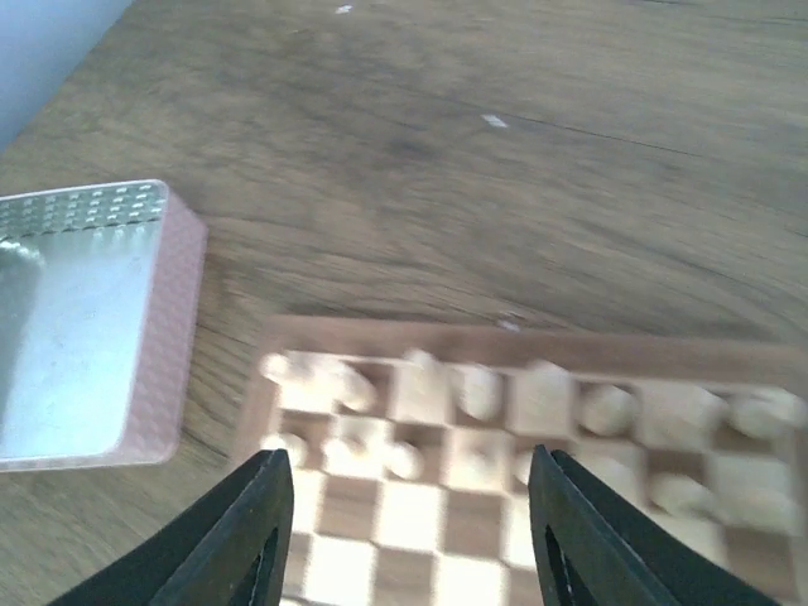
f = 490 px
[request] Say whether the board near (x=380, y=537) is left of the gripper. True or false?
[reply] true
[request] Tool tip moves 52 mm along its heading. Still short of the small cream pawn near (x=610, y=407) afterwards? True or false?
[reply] true
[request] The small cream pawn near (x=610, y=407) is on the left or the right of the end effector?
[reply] right
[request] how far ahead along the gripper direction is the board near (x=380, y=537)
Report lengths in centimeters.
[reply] 9.5 cm
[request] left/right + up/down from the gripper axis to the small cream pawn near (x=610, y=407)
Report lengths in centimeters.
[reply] right by 10.0 cm / down by 7.8 cm
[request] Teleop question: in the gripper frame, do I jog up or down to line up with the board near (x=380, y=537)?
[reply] down
